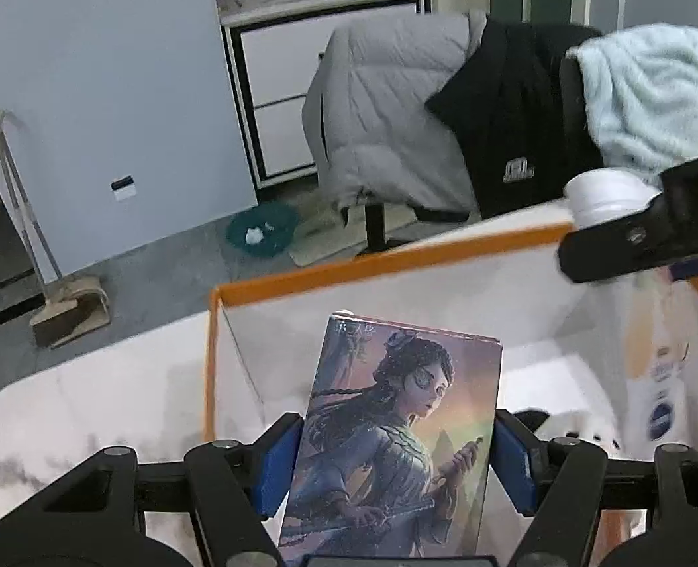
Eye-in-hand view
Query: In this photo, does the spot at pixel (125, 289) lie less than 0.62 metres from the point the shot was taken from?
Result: no
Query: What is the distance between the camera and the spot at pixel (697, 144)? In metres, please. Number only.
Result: 0.438
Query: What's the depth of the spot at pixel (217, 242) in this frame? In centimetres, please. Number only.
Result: 161.8
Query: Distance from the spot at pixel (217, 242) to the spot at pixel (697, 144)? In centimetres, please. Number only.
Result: 144.2
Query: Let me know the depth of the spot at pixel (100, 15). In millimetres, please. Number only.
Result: 1107
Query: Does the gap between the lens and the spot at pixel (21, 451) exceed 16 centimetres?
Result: yes
